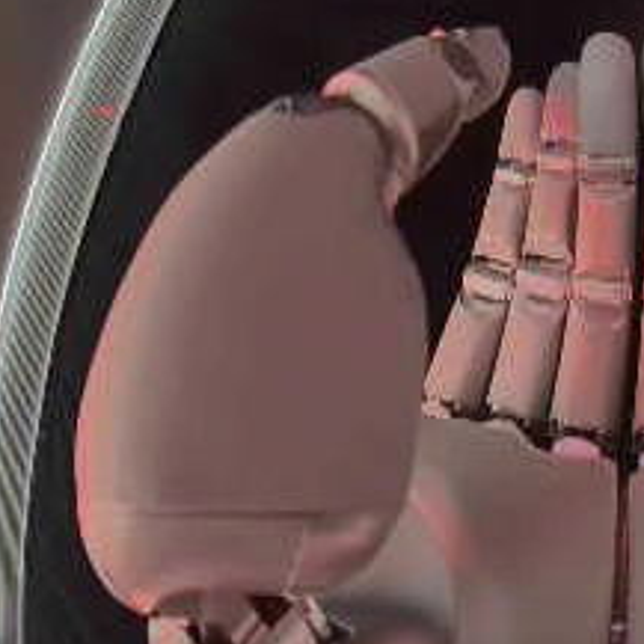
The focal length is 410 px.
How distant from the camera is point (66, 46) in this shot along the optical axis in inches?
46.22

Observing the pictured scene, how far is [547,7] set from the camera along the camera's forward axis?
556mm

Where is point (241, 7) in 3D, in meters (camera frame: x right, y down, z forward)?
(-0.274, -0.736, 1.047)

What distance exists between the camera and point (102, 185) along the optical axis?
1337 millimetres

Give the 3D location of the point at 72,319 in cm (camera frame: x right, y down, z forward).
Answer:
(-85.4, 3.8, 127.9)

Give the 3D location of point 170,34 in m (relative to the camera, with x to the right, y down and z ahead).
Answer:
(-0.587, -0.785, 1.252)

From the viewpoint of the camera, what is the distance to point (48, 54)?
44.87 inches

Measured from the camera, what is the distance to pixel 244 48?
1006 millimetres

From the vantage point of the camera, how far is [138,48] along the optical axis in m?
1.29

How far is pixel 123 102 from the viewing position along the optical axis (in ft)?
4.30

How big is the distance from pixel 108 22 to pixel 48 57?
0.24m

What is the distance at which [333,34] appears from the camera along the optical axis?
0.83m

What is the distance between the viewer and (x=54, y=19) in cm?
110.9
